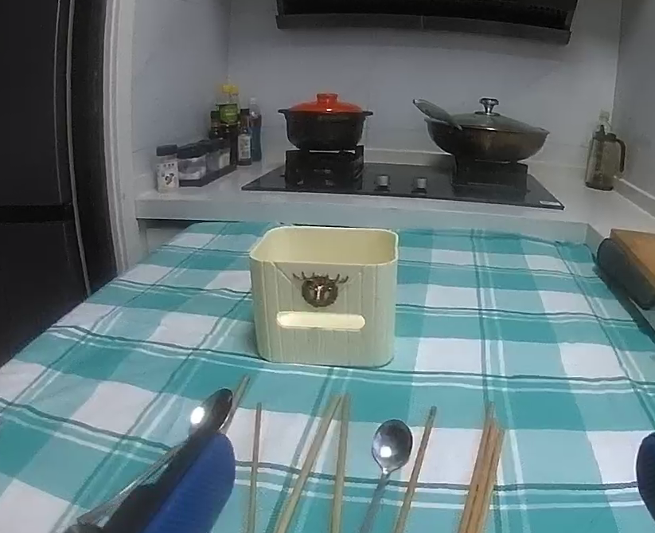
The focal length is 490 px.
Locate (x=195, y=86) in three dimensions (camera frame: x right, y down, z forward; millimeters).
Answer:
(-401, -513, 1320)

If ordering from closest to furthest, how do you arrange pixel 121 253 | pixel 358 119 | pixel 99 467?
pixel 99 467 < pixel 121 253 < pixel 358 119

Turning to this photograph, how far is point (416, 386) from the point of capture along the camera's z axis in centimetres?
50.1

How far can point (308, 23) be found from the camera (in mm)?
1385

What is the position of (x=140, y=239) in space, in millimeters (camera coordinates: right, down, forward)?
(-460, -67, 1133)

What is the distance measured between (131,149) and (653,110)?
1277 millimetres

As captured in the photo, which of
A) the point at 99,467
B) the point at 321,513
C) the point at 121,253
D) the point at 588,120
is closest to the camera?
the point at 321,513

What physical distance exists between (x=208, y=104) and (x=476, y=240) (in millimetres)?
941

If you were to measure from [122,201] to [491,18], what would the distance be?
109.3cm

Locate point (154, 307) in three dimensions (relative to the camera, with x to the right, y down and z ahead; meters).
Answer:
(-0.257, 0.057, 0.689)

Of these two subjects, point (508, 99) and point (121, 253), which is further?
point (508, 99)

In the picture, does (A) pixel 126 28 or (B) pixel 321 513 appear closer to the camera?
(B) pixel 321 513

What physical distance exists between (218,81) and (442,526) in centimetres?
145.6

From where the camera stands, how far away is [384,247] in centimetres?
60.0

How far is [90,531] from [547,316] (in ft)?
2.189

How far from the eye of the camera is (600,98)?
129.4cm

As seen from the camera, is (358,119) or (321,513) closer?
(321,513)

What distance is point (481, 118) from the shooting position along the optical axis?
1129mm

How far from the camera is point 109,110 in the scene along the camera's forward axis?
3.201ft

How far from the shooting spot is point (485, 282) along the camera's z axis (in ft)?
2.469

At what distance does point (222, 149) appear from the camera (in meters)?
1.335

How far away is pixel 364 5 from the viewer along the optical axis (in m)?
1.280

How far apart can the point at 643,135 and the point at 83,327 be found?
131.2 cm
